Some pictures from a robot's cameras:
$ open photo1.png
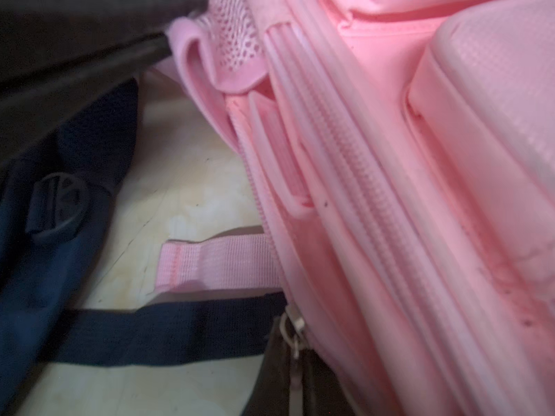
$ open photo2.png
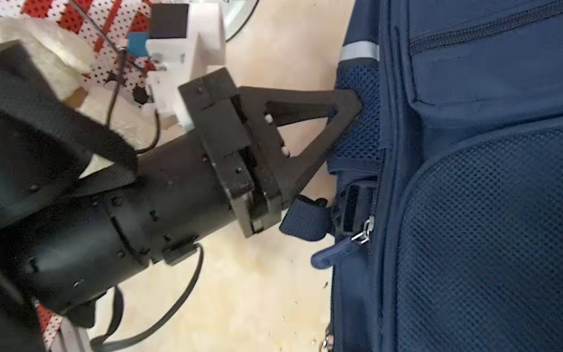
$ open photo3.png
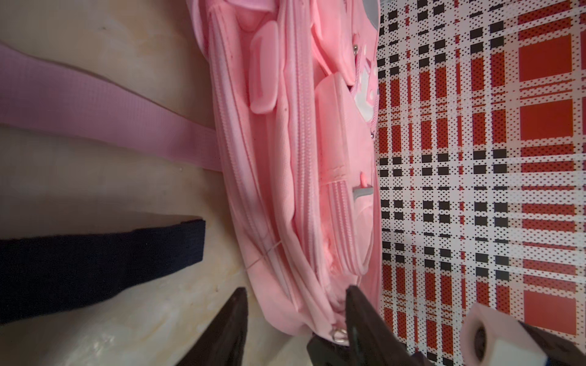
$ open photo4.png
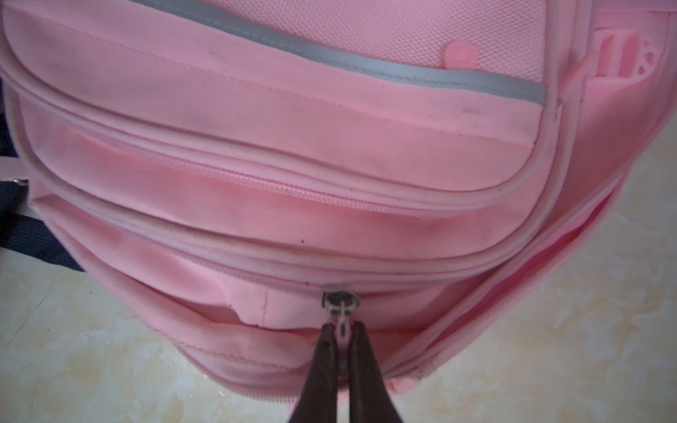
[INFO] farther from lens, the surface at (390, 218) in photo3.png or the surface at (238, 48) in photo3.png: the surface at (390, 218) in photo3.png
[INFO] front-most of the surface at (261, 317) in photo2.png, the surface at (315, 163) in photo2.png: the surface at (315, 163) in photo2.png
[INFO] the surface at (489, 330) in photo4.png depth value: 17.6 centimetres
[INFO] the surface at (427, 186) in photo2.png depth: 18.7 centimetres
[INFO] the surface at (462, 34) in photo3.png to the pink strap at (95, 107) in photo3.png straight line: 67.7 centimetres
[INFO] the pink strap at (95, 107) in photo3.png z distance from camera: 8.9 centimetres
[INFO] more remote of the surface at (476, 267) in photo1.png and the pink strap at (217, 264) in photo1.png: the pink strap at (217, 264) in photo1.png
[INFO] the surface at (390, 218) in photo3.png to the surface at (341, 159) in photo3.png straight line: 51.2 centimetres
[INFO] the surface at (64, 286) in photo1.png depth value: 12.7 centimetres
